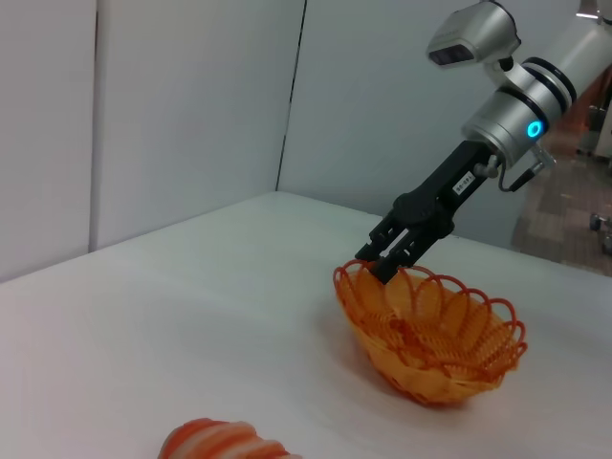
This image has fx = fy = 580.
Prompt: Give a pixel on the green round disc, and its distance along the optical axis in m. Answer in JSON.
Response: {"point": null, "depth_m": null}

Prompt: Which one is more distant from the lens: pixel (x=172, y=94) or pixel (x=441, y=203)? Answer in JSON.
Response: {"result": "pixel (x=172, y=94)"}

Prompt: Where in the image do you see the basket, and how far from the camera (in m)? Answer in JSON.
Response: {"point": [430, 334], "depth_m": 0.491}

